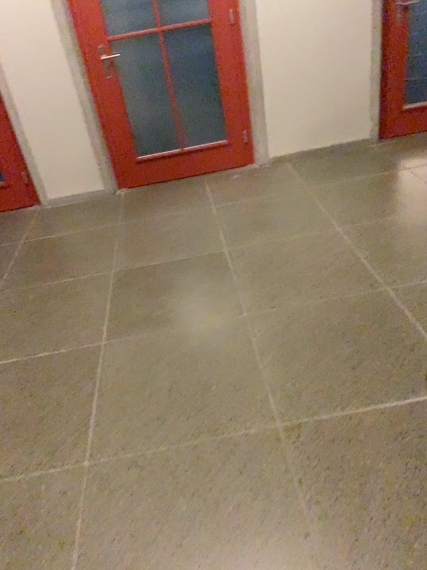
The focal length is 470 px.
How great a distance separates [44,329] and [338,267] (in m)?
1.56

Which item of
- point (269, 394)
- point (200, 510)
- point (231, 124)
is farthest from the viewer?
point (231, 124)

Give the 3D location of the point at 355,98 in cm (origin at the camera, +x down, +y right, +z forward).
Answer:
(-143, 114, 375)

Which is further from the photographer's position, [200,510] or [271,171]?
[271,171]

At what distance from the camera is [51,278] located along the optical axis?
286 centimetres

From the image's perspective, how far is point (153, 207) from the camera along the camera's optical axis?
3.57 metres

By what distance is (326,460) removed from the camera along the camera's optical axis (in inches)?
60.3

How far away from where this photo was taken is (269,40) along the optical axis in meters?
3.48

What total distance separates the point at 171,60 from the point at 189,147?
0.66m

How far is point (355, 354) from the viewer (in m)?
1.93

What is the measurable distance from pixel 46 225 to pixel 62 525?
256cm

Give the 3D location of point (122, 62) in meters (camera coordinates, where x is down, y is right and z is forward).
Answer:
(-1.61, -0.67, 3.52)

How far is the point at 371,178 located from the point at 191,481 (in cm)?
261

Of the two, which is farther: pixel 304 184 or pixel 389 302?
pixel 304 184

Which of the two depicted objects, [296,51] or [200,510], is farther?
[296,51]

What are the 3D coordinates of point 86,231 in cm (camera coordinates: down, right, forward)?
(-34, -90, 337)

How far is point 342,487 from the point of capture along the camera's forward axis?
145cm

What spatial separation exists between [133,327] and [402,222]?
1.66 metres

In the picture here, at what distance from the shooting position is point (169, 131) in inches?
149

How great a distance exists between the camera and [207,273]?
103 inches

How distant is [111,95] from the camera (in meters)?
3.59

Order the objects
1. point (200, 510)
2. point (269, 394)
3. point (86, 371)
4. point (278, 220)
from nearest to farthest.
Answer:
point (200, 510) < point (269, 394) < point (86, 371) < point (278, 220)

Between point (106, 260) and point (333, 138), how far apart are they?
220 centimetres
